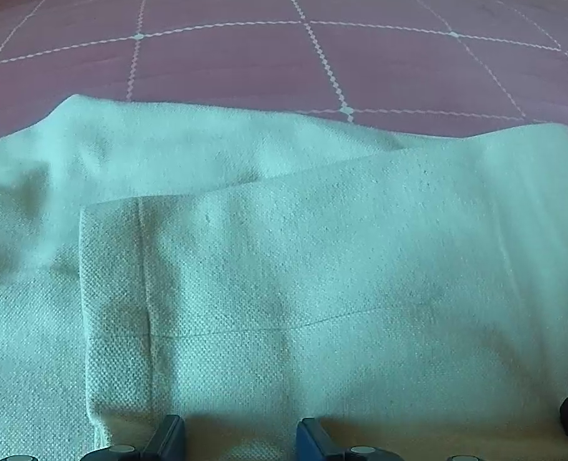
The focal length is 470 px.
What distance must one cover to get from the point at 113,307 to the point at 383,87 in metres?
0.27

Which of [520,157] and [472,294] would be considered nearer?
[472,294]

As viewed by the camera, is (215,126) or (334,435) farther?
(215,126)

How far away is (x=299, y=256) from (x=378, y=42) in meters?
0.29

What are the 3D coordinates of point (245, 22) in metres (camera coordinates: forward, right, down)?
(0.419, -0.032, -0.203)

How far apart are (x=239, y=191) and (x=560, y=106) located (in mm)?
327

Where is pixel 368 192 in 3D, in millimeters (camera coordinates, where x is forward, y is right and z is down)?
(219, 40, -19)

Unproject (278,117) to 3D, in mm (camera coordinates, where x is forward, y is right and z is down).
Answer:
(274, -3, -68)

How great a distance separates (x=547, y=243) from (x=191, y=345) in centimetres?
18.7

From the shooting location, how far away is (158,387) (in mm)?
157

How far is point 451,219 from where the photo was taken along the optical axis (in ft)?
0.71

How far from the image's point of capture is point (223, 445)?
5.82 inches

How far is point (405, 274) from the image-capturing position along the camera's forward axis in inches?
7.79

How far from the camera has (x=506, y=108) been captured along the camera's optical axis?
1.138 ft

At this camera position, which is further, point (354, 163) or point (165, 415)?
point (354, 163)

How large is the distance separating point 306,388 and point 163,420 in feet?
0.18

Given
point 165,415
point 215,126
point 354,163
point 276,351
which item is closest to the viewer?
point 165,415

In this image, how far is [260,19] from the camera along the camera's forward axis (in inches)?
16.64

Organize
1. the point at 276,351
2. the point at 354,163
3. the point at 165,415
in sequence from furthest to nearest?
1. the point at 354,163
2. the point at 276,351
3. the point at 165,415

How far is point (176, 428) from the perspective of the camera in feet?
0.42

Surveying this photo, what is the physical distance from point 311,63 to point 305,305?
0.25 m

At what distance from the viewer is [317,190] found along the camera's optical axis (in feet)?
0.72

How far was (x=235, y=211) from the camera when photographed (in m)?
0.21
